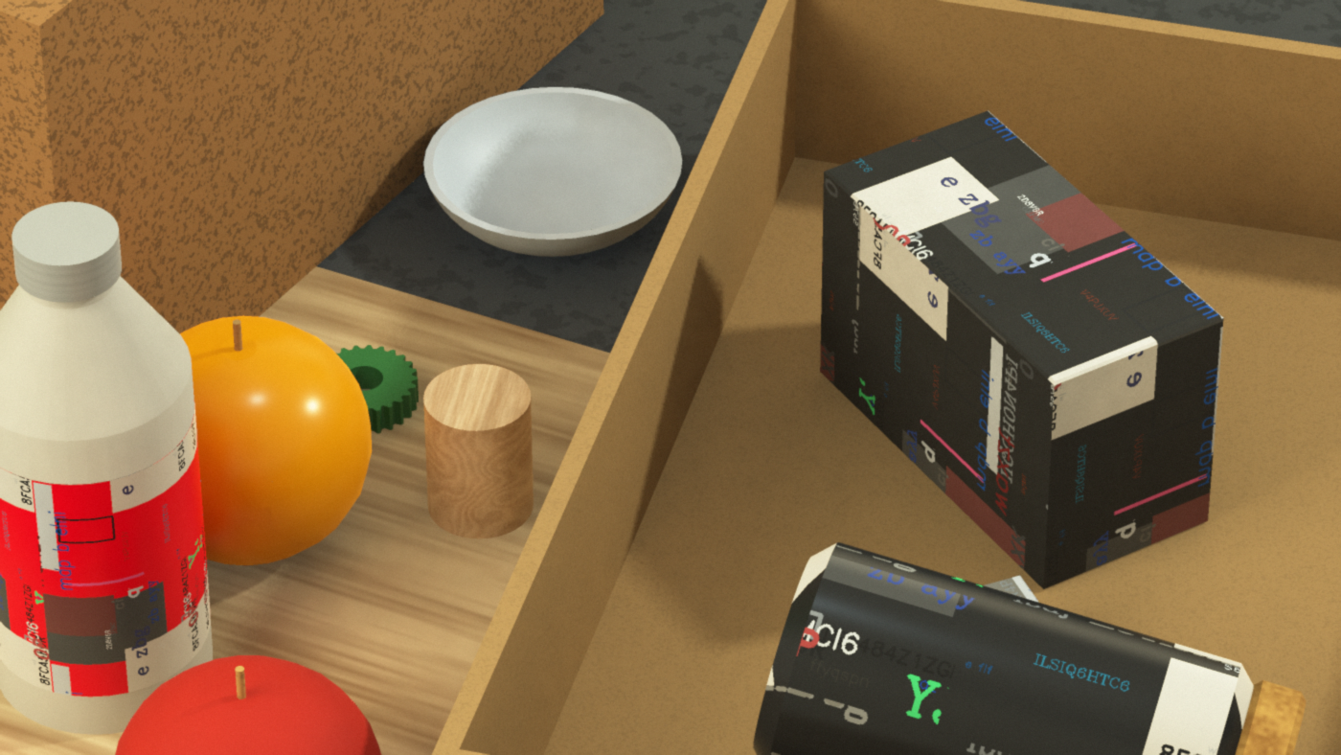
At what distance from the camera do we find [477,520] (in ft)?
5.408

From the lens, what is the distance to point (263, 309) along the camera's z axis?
5.715 feet

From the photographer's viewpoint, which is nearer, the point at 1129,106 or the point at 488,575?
the point at 488,575

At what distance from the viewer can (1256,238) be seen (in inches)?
69.59

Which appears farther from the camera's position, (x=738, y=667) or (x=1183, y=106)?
(x=1183, y=106)

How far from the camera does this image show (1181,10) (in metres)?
1.879

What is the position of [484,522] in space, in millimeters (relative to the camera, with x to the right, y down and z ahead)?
(-57, 45, 1649)

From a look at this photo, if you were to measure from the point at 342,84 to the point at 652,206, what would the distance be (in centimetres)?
10.9

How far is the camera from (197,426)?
159.8 centimetres

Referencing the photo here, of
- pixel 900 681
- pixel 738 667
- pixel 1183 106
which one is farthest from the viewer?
pixel 1183 106

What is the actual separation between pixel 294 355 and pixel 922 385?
0.195 metres

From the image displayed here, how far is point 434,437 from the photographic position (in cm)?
163.6

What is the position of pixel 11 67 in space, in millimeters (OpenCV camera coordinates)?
(-196, -92, 1590)

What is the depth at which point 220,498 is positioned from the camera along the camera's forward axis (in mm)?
1600

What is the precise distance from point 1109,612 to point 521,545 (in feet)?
0.598

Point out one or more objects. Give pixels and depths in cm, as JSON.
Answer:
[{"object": "bowl", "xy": [553, 170], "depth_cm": 179.9}, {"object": "box", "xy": [1019, 347], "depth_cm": 159.1}]

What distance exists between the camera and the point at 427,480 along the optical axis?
1.655m

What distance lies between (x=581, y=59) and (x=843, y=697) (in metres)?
0.446
